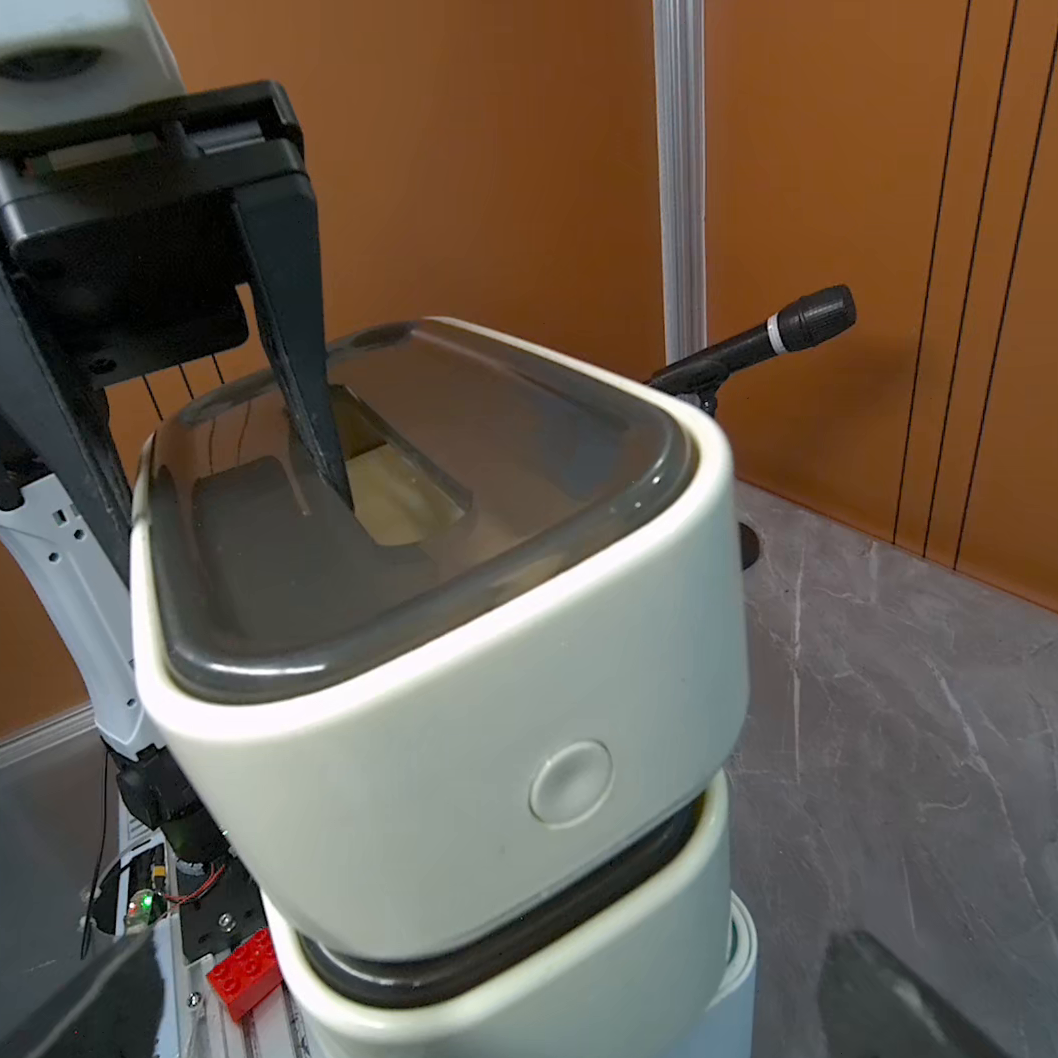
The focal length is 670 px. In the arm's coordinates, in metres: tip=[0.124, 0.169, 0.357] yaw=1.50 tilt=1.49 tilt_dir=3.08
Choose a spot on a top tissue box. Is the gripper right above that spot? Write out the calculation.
Top tissue box: at (435, 749)
Going straight down, the gripper lands: below the image
Offset right in the image: about -0.006 m
Offset up in the image: about 0.021 m
Image right, in the arm's axes = (cos(yaw), sin(yaw)) = (cos(1.50), sin(1.50)) = (0.071, 0.997)
Image up, in the arm's axes = (-sin(yaw), cos(yaw)) = (-0.997, 0.071)
Move = offset right * image right + offset up * image up = -0.006 * (0.071, 0.997) + 0.021 * (-0.997, 0.071) = (-0.021, -0.004) m
New position = tip + move = (0.124, 0.169) + (-0.021, -0.004) = (0.103, 0.165) m
Distance to move = sqrt((-0.021)^2 + (-0.004)^2) = 0.021 m
Lined up (within 0.02 m)? 0.021 >= 0.02, so no
